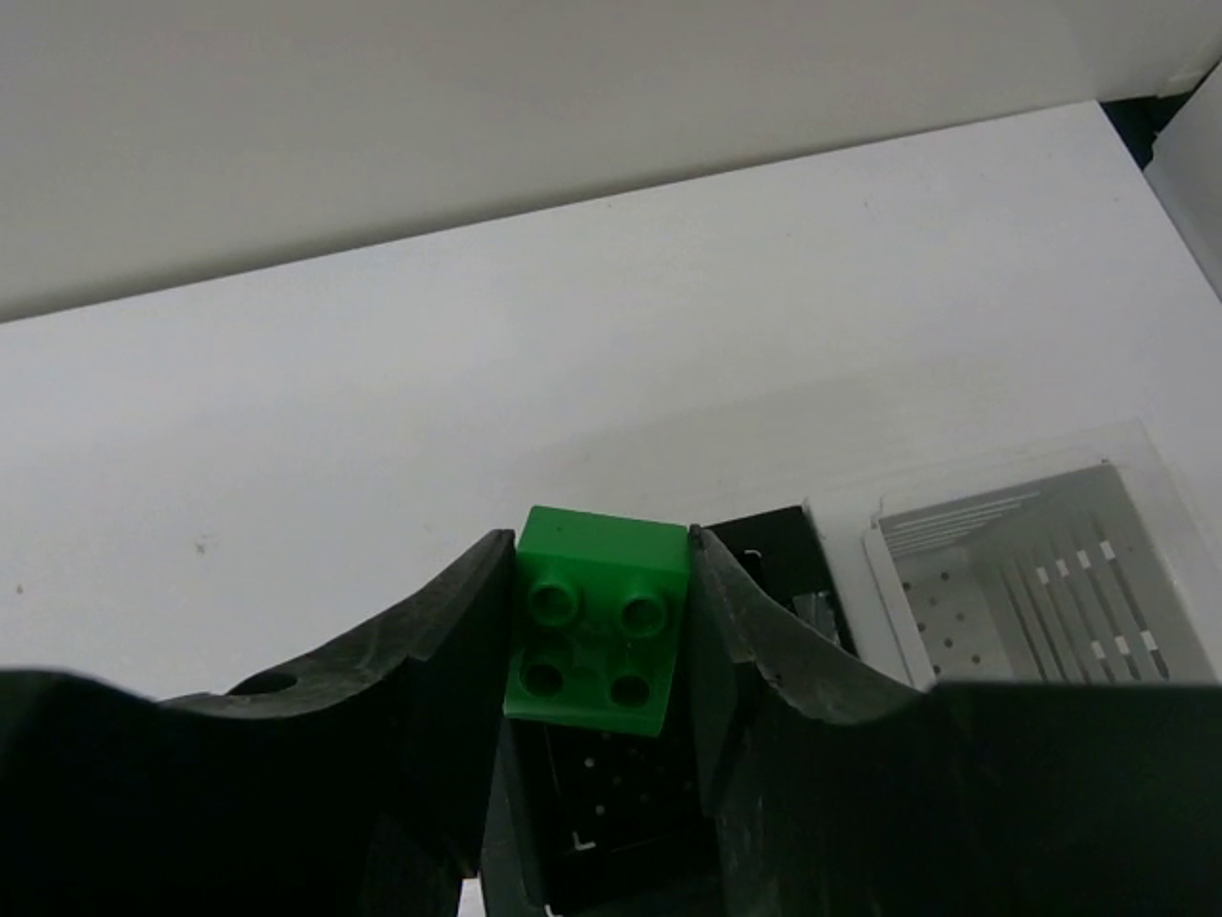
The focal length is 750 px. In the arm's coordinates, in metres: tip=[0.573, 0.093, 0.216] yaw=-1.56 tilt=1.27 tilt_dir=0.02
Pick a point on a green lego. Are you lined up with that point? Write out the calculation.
Green lego: pixel (596, 616)
Going straight down, the gripper lands at: (598, 549)
Error right in the picture ≈ 0.000 m
Error up in the picture ≈ -0.014 m
Picture right, in the arm's axes = (cos(yaw), sin(yaw)) = (cos(-1.56), sin(-1.56)) = (0.011, -1.000)
Picture up, in the arm's axes = (-sin(yaw), cos(yaw)) = (1.000, 0.011)
Move = error right * picture right + error up * picture up = 0.000 * (0.011, -1.000) + (-0.014) * (1.000, 0.011) = (-0.014, 0.000) m
Target = tip + move = (0.573, 0.093) + (-0.014, 0.000) = (0.559, 0.093) m
Length of the move = sqrt((-0.014)^2 + 0.000^2) = 0.014 m
Lined up (within 0.02 m)? 0.014 < 0.02, so yes
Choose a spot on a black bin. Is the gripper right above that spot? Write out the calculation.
Black bin: pixel (631, 803)
Going straight down, the gripper lands at: (598, 549)
Error right in the picture ≈ 0.003 m
Error up in the picture ≈ -0.048 m
Picture right, in the arm's axes = (cos(yaw), sin(yaw)) = (cos(-1.56), sin(-1.56)) = (0.011, -1.000)
Picture up, in the arm's axes = (-sin(yaw), cos(yaw)) = (1.000, 0.011)
Move = error right * picture right + error up * picture up = 0.003 * (0.011, -1.000) + (-0.048) * (1.000, 0.011) = (-0.048, -0.004) m
Target = tip + move = (0.573, 0.093) + (-0.048, -0.004) = (0.525, 0.089) m
Length of the move = sqrt((-0.048)^2 + (-0.004)^2) = 0.048 m
Lined up (within 0.02 m)? 0.048 >= 0.02, so no
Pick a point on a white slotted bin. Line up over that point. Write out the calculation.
White slotted bin: pixel (1041, 583)
Going straight down, the gripper lands at: (598, 549)
Error right in the picture ≈ 0.148 m
Error up in the picture ≈ 0.021 m (as if seen from straight overhead; perspective puts the point's pixel below the landing spot)
Picture right, in the arm's axes = (cos(yaw), sin(yaw)) = (cos(-1.56), sin(-1.56)) = (0.011, -1.000)
Picture up, in the arm's axes = (-sin(yaw), cos(yaw)) = (1.000, 0.011)
Move = error right * picture right + error up * picture up = 0.148 * (0.011, -1.000) + 0.021 * (1.000, 0.011) = (0.023, -0.148) m
Target = tip + move = (0.573, 0.093) + (0.023, -0.148) = (0.596, -0.055) m
Length of the move = sqrt(0.023^2 + (-0.148)^2) = 0.150 m
Lined up before moving (within 0.02 m)? 0.150 >= 0.02, so no
